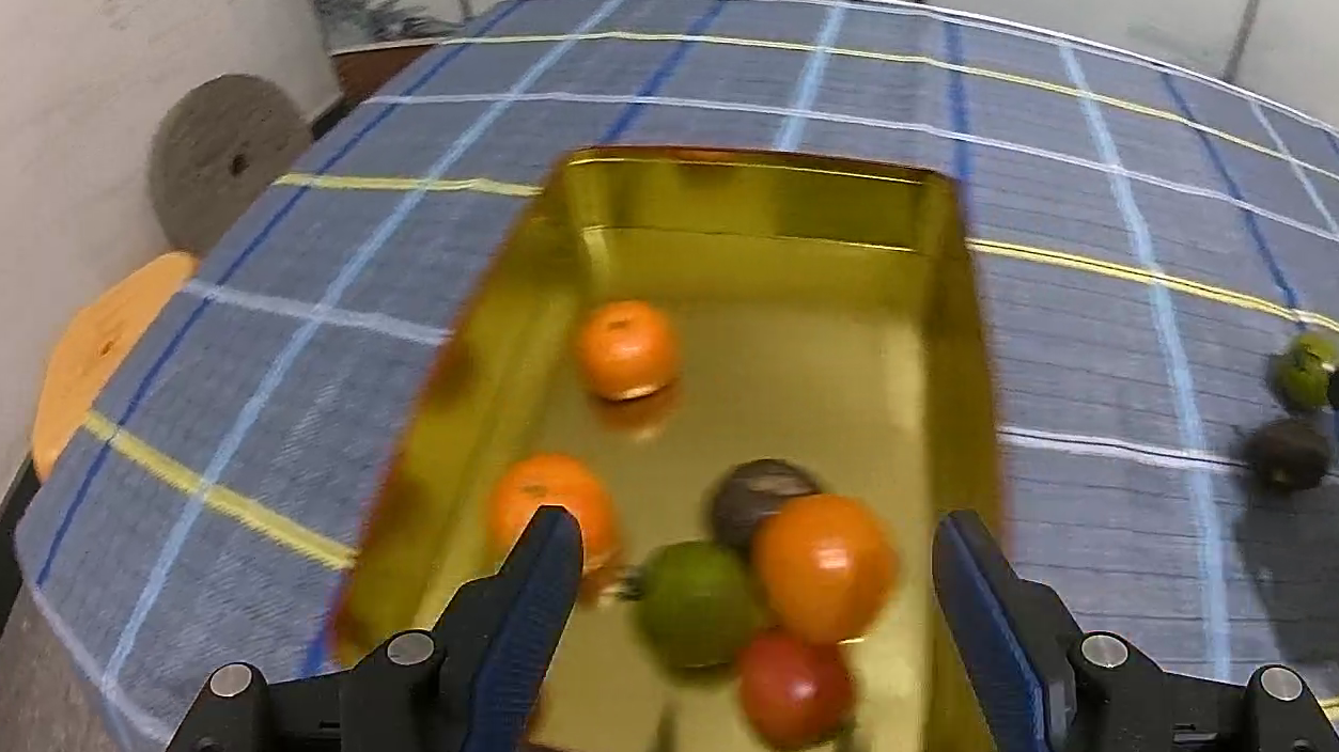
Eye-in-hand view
[request] I'm about to grab the smooth round orange at (825, 564). How wide is it?
1) 3.4 centimetres
2) 7.1 centimetres
[reply] 1)
[request] How far do you reckon the smooth round orange at (825, 564) is from the shrivelled dark-brown fruit at (1288, 453)?
1) 20.4 centimetres
2) 13.3 centimetres
[reply] 1)
[request] Which would the camera see as farther away: the smooth round orange at (825, 564) or the shrivelled dark-brown fruit at (1288, 453)?
1) the shrivelled dark-brown fruit
2) the smooth round orange
[reply] 1)
